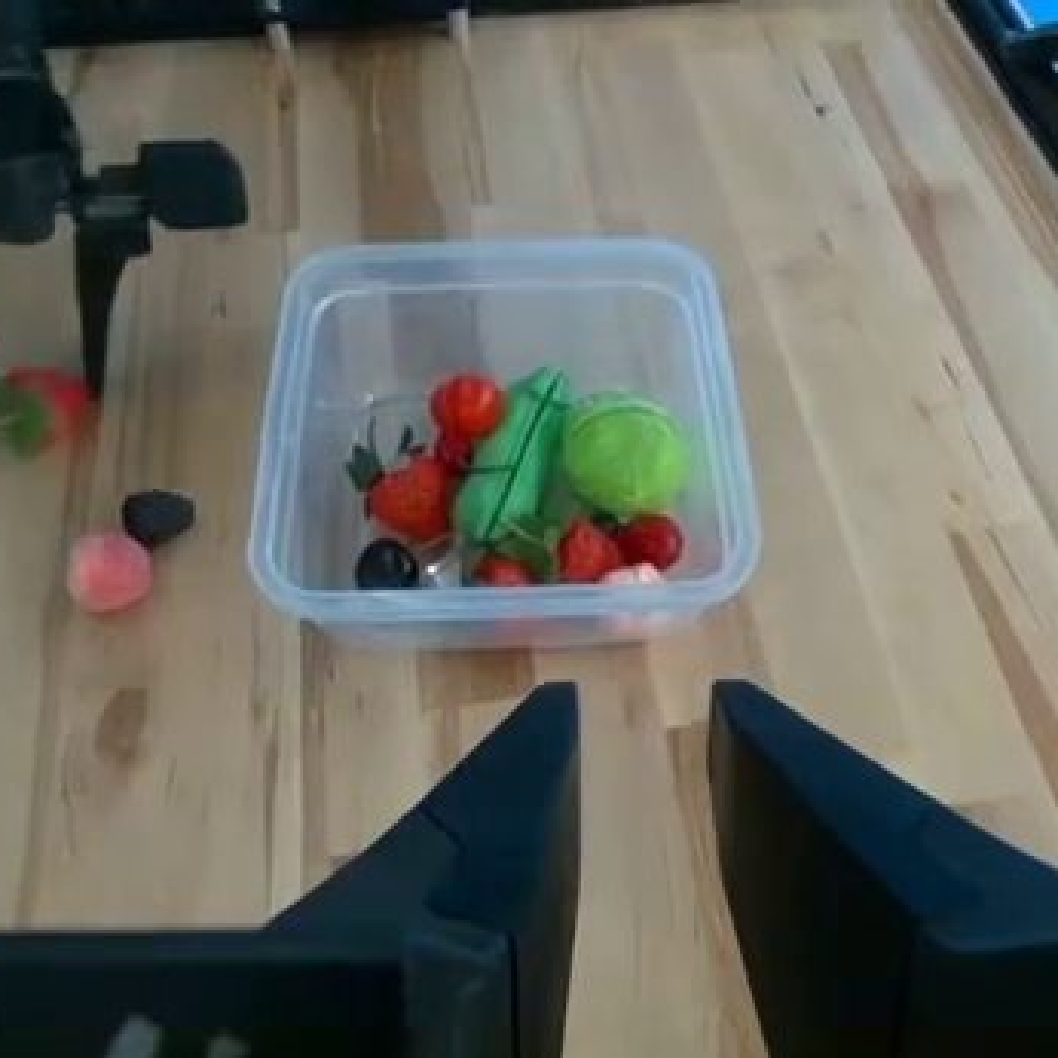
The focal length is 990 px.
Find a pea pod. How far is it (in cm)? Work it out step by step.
Pixel: (499, 499)
Opposite edges: (481, 443), (552, 472)
Size in the image = √((552 - 481)² + (472 - 443)²) = 77 px
True size ≈ 3.0 cm
Depth = focal length · true size / size in the image = 990 · 3.0 / 77 = 38.6 cm
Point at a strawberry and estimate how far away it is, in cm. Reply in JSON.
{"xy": [588, 551], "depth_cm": 37.1}
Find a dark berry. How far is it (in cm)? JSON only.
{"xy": [383, 567], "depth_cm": 38.1}
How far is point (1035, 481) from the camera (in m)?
0.427
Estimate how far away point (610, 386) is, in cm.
45.3
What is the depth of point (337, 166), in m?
0.533
